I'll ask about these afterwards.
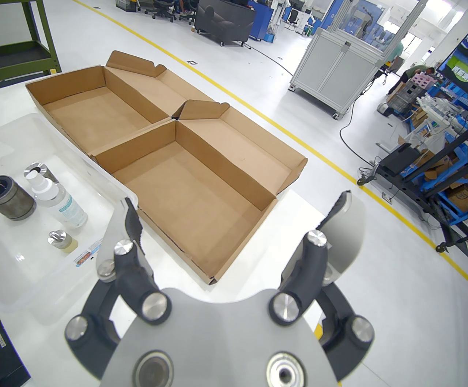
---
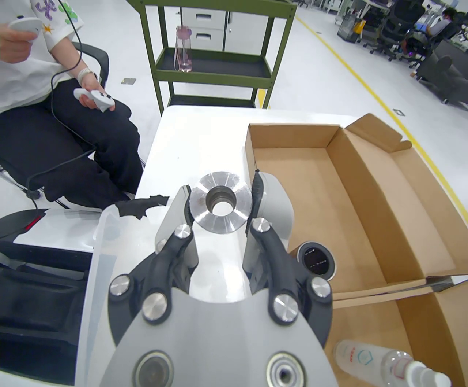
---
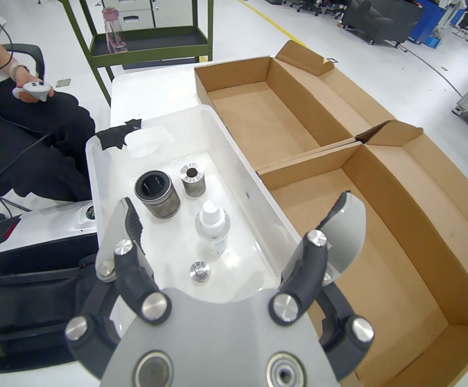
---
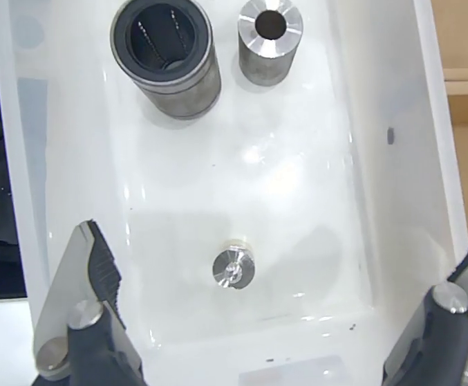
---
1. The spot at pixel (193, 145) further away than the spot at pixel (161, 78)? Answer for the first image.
No.
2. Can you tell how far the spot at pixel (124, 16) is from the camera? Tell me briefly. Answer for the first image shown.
256.5 cm or so.
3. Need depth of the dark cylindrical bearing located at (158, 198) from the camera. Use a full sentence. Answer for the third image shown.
The dark cylindrical bearing located at (158, 198) sits about 23.3 cm away.
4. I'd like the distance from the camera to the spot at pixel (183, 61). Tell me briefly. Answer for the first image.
Somewhere near 208.2 cm.
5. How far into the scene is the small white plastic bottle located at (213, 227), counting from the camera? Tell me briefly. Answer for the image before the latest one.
Roughly 17.1 cm from the viewpoint.
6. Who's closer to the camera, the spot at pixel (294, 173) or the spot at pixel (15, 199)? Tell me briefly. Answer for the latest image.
Should be the spot at pixel (15, 199).
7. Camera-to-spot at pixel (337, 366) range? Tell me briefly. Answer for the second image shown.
The spot at pixel (337, 366) sits about 20.5 cm away.
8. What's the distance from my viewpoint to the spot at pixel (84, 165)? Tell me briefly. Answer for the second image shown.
47.1 cm from the camera.
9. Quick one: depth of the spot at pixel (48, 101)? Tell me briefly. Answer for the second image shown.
It's roughly 50.5 cm from the lens.
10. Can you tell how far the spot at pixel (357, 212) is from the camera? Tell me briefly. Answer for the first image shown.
Approximately 8.4 cm.
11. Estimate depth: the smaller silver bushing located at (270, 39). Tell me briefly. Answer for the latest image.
It's roughly 20.0 cm from the lens.
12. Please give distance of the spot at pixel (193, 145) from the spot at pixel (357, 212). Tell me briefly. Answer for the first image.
Straight line: 42.0 cm.
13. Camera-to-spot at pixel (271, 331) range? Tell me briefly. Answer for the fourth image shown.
I'd estimate 23.5 cm.
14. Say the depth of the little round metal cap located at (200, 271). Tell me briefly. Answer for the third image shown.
Looks like 20.9 cm.
